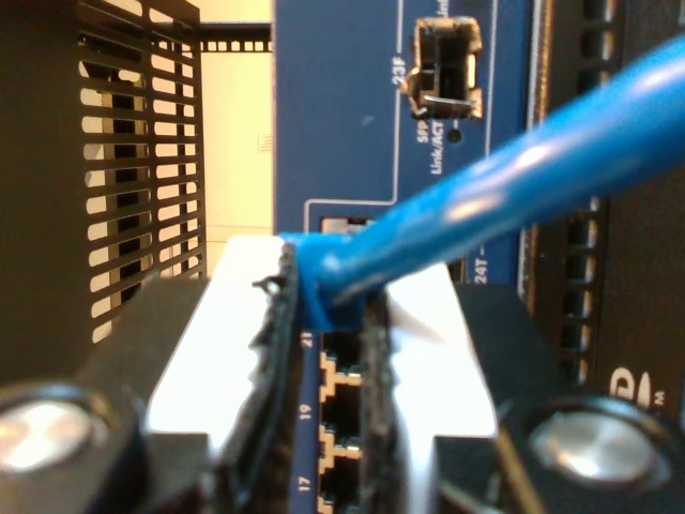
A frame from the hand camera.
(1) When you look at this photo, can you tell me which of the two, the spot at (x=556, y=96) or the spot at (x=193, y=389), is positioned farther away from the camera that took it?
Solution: the spot at (x=556, y=96)
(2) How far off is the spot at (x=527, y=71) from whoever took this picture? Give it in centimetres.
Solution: around 11.4 cm
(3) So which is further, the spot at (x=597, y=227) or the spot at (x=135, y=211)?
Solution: the spot at (x=135, y=211)
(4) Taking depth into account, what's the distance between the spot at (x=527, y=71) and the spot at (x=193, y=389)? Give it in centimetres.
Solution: around 7.9 cm
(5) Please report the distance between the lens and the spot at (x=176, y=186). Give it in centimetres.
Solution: around 47.0 cm
